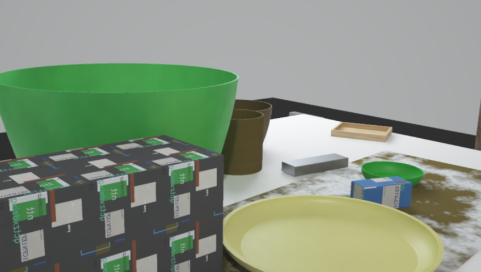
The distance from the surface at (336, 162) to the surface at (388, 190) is 154 mm.
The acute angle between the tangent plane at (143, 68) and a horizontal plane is 83°.
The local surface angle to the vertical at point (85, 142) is 13°.
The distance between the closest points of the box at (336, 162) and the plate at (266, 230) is 123 mm.
